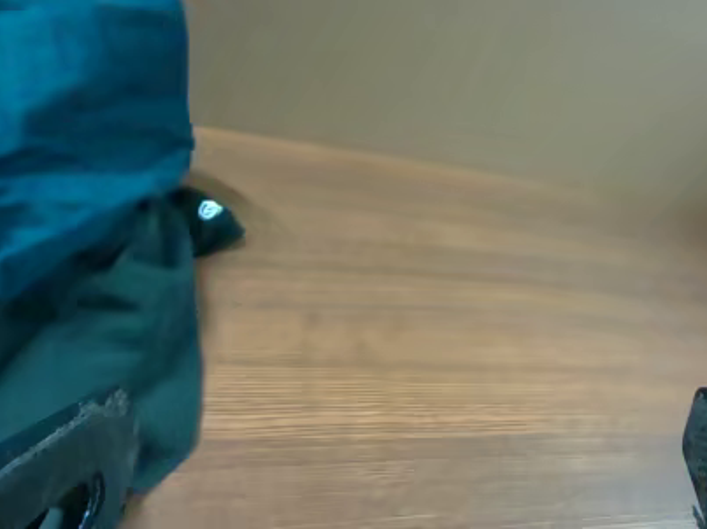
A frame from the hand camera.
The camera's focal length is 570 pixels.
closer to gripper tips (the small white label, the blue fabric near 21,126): the blue fabric
